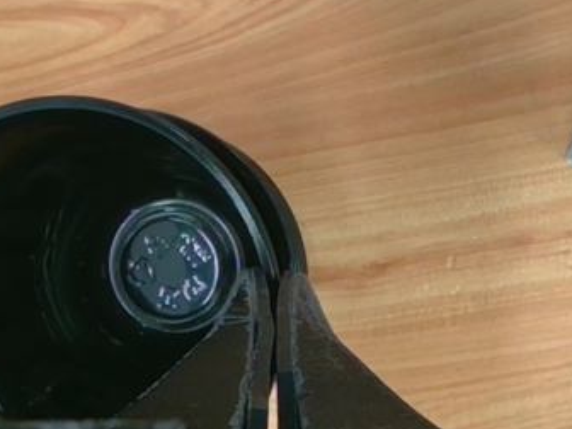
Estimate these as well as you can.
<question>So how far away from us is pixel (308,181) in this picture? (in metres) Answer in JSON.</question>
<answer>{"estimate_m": 0.296}</answer>
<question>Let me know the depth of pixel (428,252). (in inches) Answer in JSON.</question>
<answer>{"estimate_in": 11.4}</answer>
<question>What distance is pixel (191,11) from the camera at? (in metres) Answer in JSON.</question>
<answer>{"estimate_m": 0.306}</answer>
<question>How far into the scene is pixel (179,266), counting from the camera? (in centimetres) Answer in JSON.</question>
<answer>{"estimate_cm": 20.0}</answer>
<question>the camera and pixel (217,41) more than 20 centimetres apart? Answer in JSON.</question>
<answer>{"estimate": true}</answer>
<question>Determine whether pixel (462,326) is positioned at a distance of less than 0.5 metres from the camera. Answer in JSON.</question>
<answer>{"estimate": true}</answer>
